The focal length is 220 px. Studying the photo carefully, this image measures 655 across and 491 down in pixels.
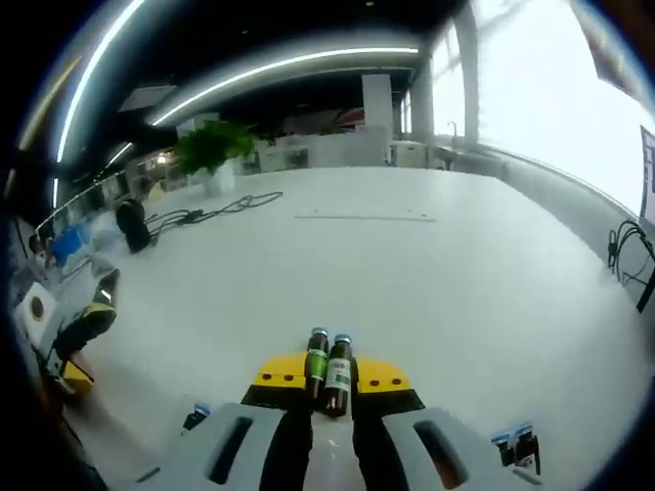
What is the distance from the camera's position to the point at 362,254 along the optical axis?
0.32m

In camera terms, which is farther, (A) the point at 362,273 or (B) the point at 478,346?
(A) the point at 362,273

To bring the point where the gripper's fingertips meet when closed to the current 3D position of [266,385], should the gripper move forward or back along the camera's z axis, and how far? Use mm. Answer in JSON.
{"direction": "back", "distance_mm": 58}

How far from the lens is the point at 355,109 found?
4418 millimetres

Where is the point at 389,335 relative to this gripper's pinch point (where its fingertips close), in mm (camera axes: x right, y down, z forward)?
(37, 22, 62)

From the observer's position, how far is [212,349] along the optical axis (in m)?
0.18

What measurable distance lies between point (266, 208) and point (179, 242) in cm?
24.3

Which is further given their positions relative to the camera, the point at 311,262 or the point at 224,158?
the point at 224,158

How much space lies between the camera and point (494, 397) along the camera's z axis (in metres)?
0.11

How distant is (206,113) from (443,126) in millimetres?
5467

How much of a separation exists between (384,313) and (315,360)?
9.2 cm

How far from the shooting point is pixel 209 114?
3.99 meters

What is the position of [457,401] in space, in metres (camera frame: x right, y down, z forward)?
(0.093, 0.116, 0.120)

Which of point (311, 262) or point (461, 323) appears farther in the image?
point (311, 262)

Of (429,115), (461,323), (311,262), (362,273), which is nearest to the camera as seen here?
(461,323)

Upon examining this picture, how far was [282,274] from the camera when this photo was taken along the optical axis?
0.29 meters

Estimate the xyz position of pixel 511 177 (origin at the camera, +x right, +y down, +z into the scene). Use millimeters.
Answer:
(1228, -536, 1110)

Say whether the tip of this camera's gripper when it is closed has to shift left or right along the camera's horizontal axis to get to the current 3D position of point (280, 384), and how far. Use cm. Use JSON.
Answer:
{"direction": "left", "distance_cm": 3.4}

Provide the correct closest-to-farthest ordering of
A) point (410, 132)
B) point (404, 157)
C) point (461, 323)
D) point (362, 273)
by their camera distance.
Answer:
point (461, 323)
point (362, 273)
point (404, 157)
point (410, 132)

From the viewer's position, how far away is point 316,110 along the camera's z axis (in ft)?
14.65

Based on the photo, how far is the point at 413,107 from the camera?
4214 millimetres

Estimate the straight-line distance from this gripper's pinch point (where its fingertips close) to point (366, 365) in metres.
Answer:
0.03

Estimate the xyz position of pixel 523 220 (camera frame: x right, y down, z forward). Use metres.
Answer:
(0.467, -0.082, 0.395)

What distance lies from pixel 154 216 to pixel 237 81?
4.54 m

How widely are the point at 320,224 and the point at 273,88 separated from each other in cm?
542.6

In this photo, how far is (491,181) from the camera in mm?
754

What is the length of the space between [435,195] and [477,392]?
530mm
